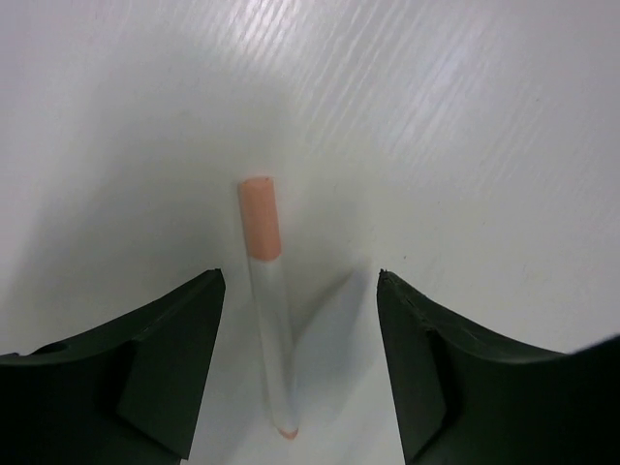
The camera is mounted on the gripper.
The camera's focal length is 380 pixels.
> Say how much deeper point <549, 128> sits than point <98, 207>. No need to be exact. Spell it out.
Three centimetres
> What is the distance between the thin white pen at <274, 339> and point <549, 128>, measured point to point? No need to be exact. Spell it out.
Fifteen centimetres
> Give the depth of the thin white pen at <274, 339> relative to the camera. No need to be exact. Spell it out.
Seventeen centimetres
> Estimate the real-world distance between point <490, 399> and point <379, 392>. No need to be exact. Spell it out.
Fourteen centimetres
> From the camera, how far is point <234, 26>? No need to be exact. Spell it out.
Twelve centimetres
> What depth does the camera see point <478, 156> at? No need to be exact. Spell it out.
Sixteen centimetres
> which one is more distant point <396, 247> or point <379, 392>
Point <379, 392>
